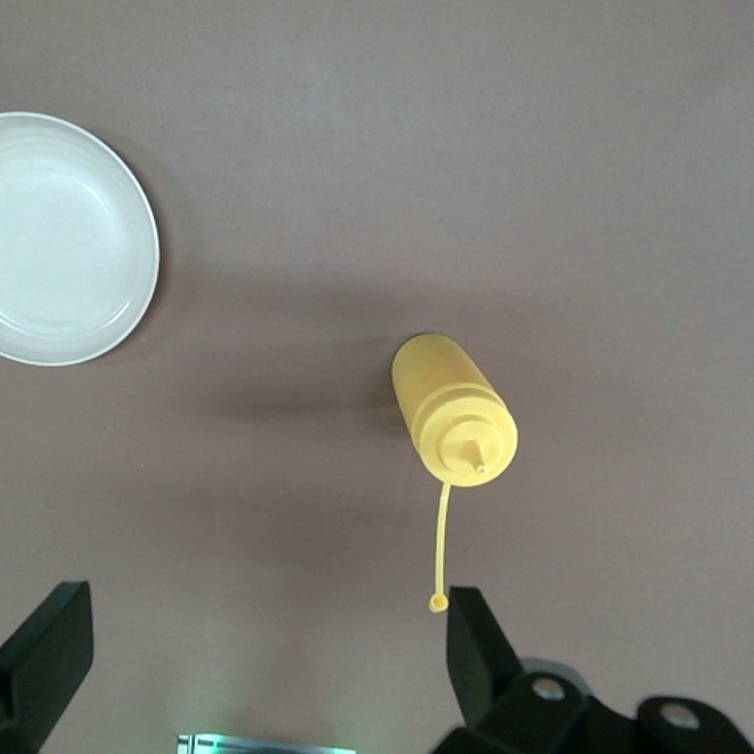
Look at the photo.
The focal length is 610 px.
<question>Should you shift left or right to be lined up with the white plate at pixel (36, 228)?</question>
<answer>left</answer>
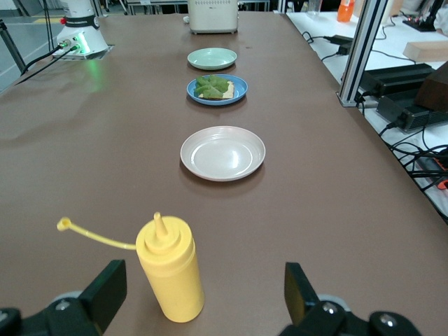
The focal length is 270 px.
<question>Should you shift left or right to be lined up with the bottle at pixel (165, 248)?</question>
<answer>left</answer>
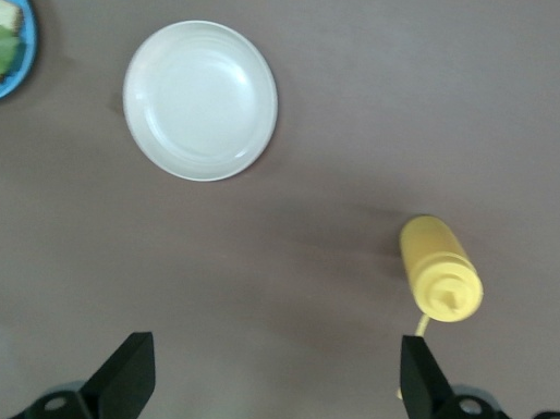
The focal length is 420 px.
<question>Should you shift left or right to be lined up with the white plate at pixel (201, 93)?</question>
<answer>left</answer>
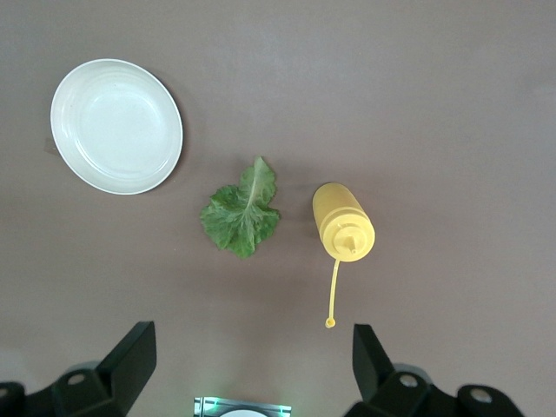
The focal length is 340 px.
<question>Should you shift left or right to be lined up with the leaf at pixel (238, 219)?</question>
<answer>left</answer>
